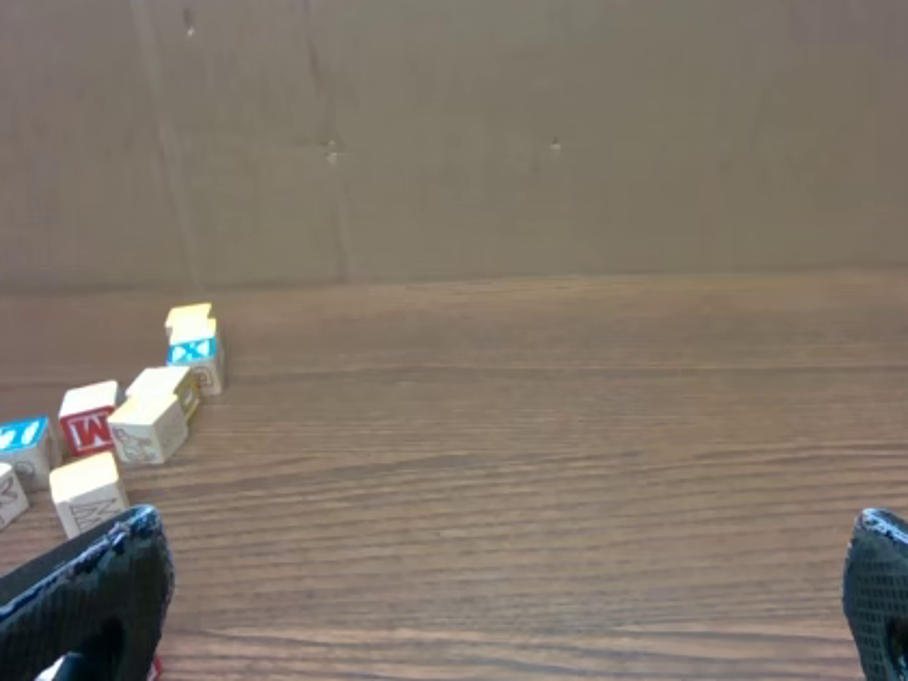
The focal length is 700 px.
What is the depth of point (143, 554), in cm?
8.9
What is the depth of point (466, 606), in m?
0.312
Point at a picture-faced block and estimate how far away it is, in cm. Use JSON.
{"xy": [18, 442], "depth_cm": 38.9}
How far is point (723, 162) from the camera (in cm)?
59.0
